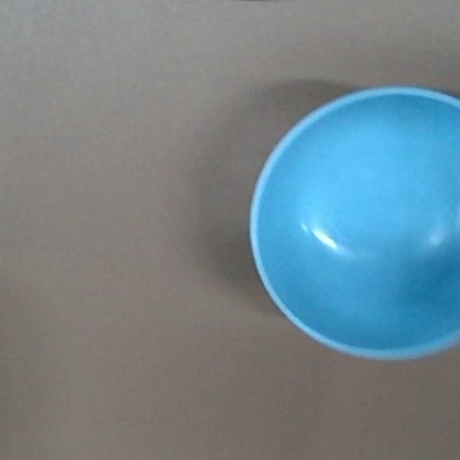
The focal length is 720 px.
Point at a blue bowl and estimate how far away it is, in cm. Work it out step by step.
Location: (396, 204)
Opposite edges: (393, 87), (393, 357)
Span in pixels = 357 - 87 = 270 px
Actual span: about 13.5 cm
Distance from the camera = focal length * actual span / span in pixels = 720 * 13.5 / 270 = 36.0 cm
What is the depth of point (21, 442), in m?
0.46
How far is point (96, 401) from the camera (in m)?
0.45
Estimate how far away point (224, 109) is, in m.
0.38
